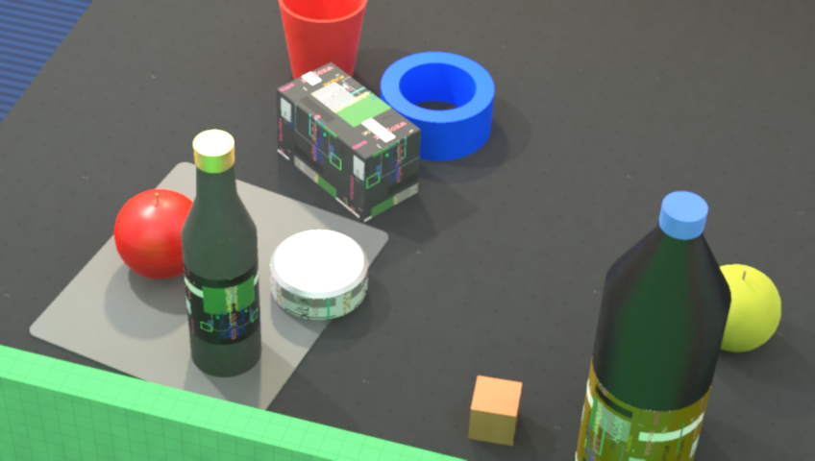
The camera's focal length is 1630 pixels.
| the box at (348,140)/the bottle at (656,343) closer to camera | The bottle. |
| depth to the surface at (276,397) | 1.35 m. |
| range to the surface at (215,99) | 1.64 m. |
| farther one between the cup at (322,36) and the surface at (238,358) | The cup at (322,36). |
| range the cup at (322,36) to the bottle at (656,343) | 0.61 m. |
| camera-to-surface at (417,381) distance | 1.37 m. |
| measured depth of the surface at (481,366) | 1.38 m. |
